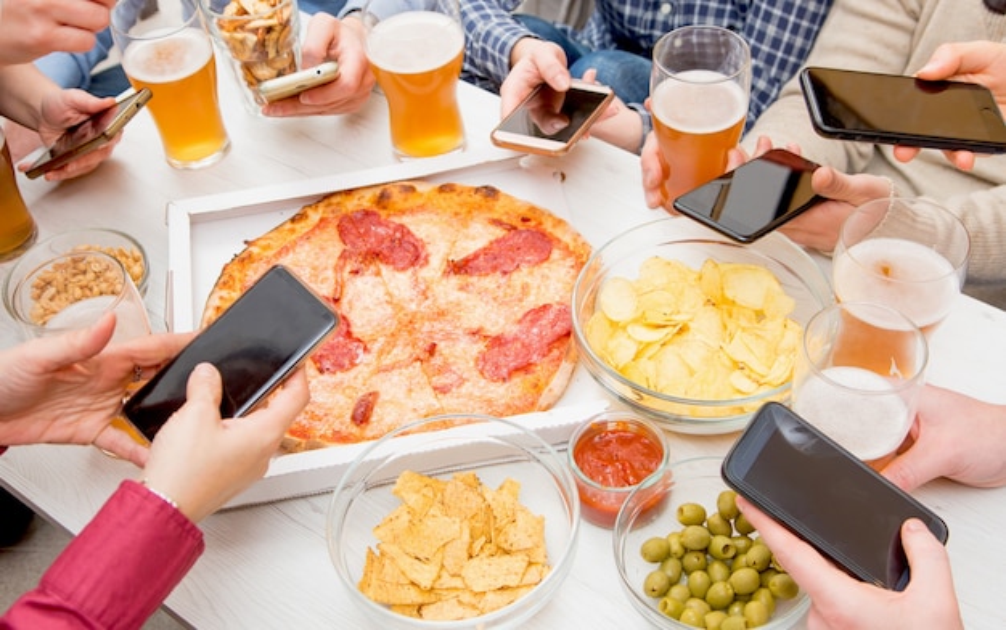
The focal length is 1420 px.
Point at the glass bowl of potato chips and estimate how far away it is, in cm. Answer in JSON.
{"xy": [695, 320], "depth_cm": 103.4}
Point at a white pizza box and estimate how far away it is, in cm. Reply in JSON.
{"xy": [272, 206], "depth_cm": 119.4}
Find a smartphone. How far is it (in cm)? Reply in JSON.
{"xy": [826, 495], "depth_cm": 87.0}
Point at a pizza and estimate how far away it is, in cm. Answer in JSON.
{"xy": [425, 304], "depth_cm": 112.5}
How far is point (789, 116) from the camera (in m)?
1.31
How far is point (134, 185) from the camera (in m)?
1.25
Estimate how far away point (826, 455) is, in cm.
88.3
